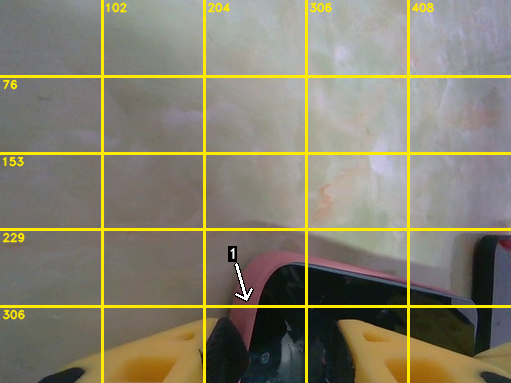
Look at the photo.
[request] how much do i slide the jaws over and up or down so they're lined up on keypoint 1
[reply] Left: 0.9 centimetres and up: 0.3 centimetres
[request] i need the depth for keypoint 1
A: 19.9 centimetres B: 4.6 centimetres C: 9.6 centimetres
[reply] C
